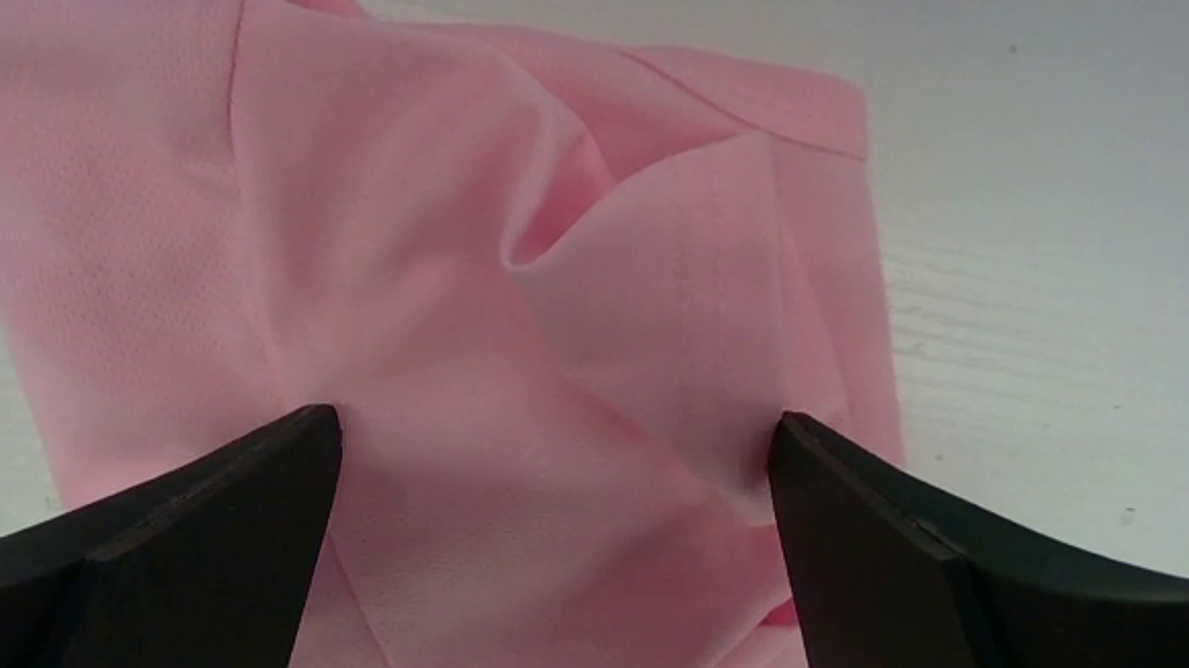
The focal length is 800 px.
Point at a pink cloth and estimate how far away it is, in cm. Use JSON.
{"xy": [560, 263], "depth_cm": 13.4}
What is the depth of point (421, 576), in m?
0.143
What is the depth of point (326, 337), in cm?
13.6
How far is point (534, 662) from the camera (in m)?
0.146
